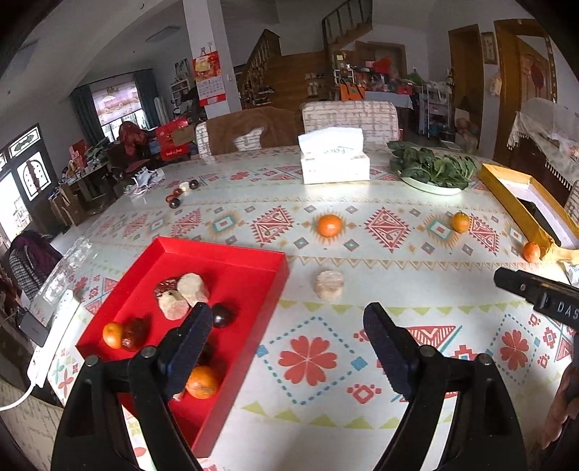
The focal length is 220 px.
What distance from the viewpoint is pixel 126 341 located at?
18.5 cm

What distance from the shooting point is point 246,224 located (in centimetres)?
36.5

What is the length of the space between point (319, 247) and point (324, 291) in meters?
0.085

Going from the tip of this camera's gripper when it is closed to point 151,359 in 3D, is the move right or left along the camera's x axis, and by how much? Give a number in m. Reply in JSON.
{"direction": "left", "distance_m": 0.049}

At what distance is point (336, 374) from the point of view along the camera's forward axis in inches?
6.71

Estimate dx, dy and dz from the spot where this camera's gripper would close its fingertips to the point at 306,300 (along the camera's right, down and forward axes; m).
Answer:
(0.020, 0.027, 0.107)

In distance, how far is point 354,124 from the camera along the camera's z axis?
2.561 ft

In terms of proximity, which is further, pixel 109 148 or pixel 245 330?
pixel 109 148

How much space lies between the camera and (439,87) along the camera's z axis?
225.0 centimetres

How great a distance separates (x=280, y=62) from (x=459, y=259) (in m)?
4.312

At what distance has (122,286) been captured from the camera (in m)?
0.257

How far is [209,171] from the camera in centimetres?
61.2

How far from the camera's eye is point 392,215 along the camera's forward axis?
1.069 feet

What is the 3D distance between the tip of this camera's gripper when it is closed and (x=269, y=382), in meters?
0.101

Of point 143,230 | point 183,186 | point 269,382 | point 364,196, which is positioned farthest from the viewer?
point 183,186

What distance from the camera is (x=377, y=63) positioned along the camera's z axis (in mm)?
1988

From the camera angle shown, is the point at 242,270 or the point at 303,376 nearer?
the point at 303,376

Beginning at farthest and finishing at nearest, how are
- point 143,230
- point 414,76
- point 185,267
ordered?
1. point 414,76
2. point 143,230
3. point 185,267

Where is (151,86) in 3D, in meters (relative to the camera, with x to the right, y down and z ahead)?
(-3.793, -4.366, 4.107)

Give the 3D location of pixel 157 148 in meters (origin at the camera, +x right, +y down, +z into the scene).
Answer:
(-2.099, -1.543, 2.881)

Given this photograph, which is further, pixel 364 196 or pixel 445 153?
pixel 445 153

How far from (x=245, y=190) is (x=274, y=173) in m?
0.092

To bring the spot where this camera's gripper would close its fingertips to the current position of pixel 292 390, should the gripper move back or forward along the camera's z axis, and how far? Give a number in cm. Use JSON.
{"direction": "forward", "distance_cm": 3.4}

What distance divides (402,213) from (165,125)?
280.9cm

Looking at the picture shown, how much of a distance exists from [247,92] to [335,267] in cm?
358.7

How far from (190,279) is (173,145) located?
2.684 meters

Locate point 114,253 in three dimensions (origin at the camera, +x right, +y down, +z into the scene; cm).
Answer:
(-37.6, 2.0, 37.3)
